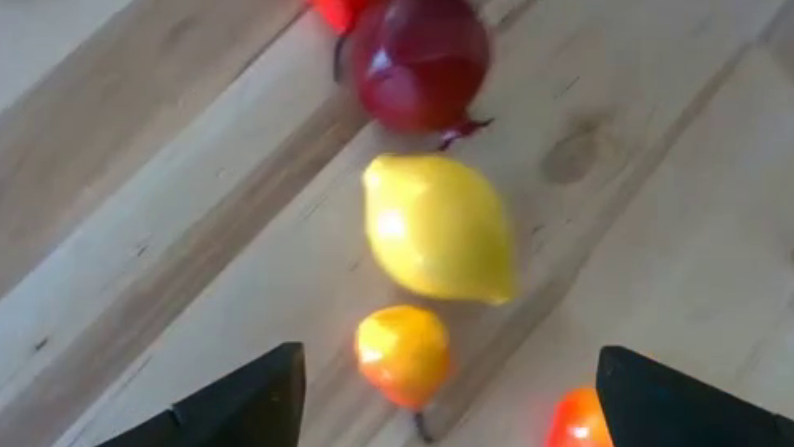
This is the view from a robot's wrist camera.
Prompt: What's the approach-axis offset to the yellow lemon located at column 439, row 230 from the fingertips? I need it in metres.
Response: Estimated 0.059 m.

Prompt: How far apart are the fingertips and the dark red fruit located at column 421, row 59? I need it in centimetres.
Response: About 9.7 cm.

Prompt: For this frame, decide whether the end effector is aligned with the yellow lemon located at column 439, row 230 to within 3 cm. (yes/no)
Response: yes

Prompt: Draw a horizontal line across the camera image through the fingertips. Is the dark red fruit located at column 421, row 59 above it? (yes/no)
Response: Yes.

